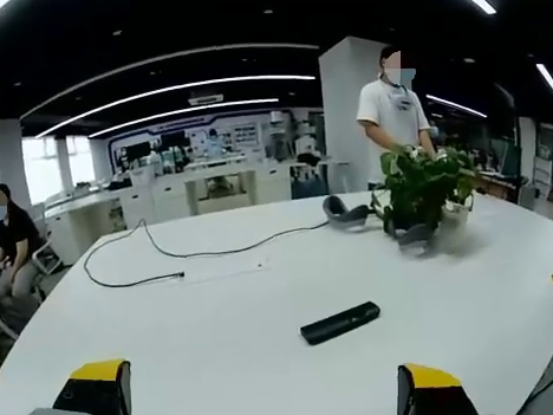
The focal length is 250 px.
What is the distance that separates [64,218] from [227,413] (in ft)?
9.79

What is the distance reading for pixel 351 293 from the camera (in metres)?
0.46

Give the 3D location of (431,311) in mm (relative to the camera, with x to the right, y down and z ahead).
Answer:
(296, 183, 373)

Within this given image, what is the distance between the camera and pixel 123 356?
31.8 centimetres

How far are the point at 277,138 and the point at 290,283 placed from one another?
2.98m

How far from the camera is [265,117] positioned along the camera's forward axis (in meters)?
4.95

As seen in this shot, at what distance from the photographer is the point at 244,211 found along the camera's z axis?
3.629 ft

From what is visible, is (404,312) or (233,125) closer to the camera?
(404,312)

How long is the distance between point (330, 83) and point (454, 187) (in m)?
3.09

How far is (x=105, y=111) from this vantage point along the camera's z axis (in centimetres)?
401.5

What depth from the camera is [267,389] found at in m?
0.27

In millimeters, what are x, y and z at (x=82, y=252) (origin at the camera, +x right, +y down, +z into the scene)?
(-2261, 440, 2232)

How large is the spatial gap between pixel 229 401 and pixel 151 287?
1.274ft

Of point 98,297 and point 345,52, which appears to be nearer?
point 98,297

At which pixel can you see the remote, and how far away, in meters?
(340,322), 0.377 meters

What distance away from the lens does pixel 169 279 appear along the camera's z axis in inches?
22.63

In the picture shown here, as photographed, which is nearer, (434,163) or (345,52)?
(434,163)

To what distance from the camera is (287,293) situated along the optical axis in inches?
19.19
